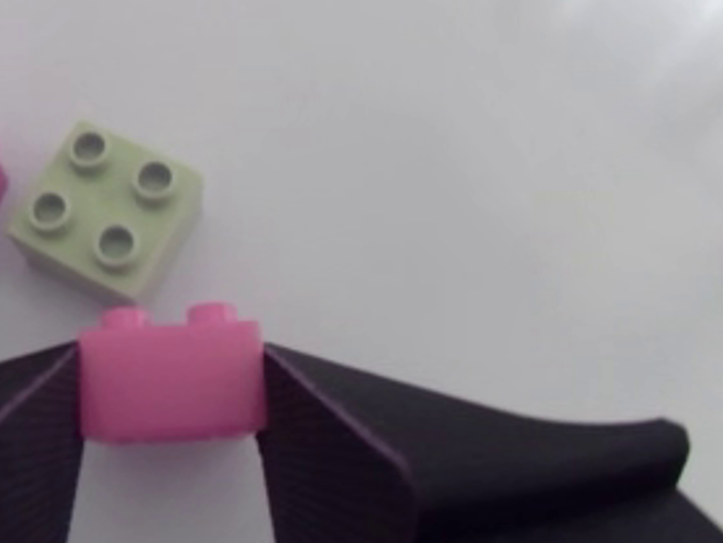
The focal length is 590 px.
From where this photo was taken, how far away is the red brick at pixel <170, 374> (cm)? The red brick at pixel <170, 374> sits about 9.3 cm away.
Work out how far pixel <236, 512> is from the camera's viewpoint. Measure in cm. Close to 11.9 cm.
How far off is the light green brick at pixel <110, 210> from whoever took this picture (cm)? 11.2 cm from the camera.
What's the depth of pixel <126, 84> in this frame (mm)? Approximately 143 mm.
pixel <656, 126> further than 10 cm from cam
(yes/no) Yes
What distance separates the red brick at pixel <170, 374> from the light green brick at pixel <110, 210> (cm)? 4.1 cm
